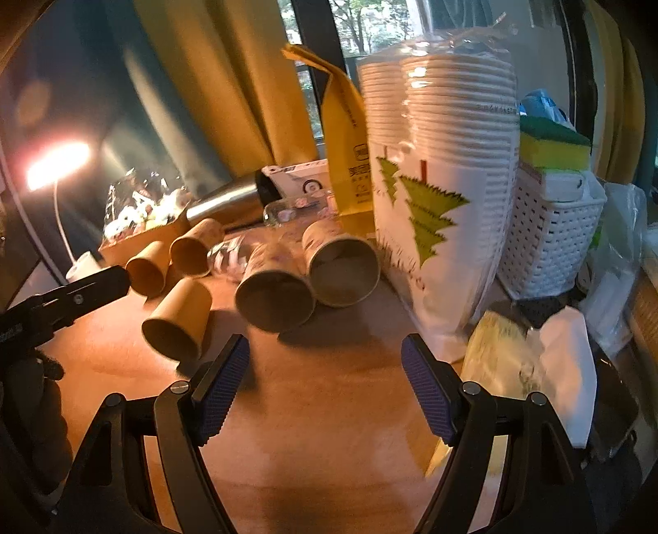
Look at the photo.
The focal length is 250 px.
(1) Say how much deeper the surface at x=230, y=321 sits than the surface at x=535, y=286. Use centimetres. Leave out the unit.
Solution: 10.0
